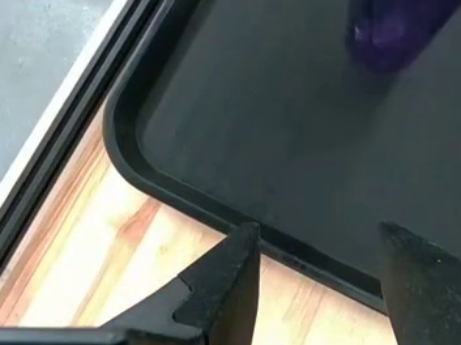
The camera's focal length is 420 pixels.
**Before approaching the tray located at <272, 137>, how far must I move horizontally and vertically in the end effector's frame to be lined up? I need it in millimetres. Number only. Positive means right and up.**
-22, -44

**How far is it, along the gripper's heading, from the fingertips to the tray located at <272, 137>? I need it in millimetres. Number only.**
259

